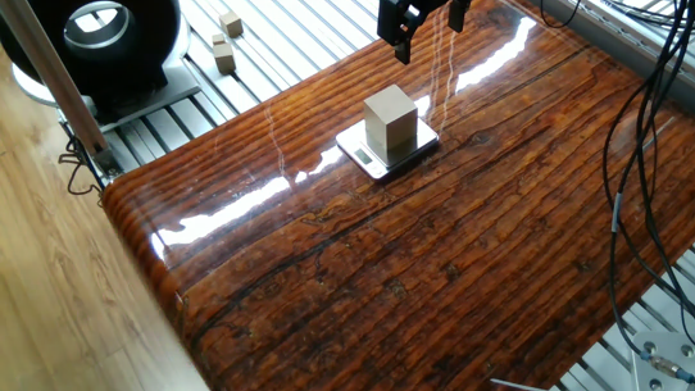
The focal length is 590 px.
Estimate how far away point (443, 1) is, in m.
0.688
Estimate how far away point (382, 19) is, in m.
0.665
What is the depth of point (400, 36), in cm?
68.2
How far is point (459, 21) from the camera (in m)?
0.744
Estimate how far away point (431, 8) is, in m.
0.681
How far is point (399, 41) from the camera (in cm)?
68.8
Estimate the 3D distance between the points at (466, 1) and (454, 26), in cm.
4.6
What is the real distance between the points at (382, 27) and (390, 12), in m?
0.032
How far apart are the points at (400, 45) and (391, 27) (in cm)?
4.1
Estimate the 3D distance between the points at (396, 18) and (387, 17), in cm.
1.1
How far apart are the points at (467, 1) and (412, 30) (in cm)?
8.9
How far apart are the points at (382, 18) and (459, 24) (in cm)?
12.9
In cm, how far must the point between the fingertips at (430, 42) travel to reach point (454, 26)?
4.3
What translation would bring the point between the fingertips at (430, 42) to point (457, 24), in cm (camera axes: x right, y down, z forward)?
3.4, -2.5, 1.0
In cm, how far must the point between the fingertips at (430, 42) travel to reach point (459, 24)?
4.5
